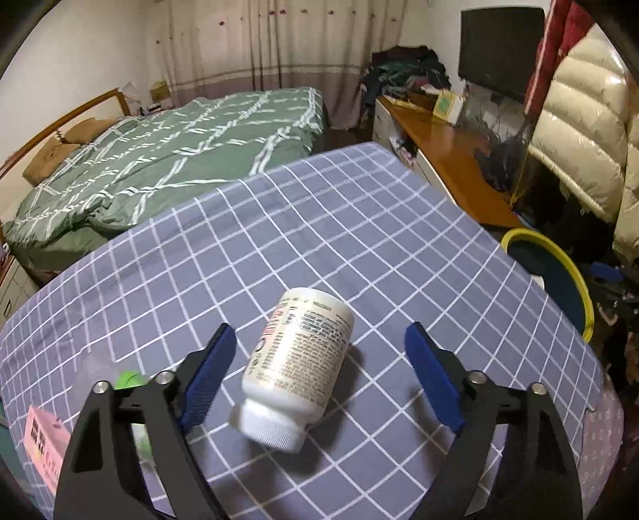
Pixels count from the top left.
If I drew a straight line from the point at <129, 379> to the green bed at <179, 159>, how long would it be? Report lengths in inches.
34.8

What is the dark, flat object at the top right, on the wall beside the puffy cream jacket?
It is a flat-screen TV or monitor.

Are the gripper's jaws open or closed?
The gripper's jaws are open.

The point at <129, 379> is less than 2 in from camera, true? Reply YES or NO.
NO.

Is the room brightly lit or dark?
Fairly brightly lit

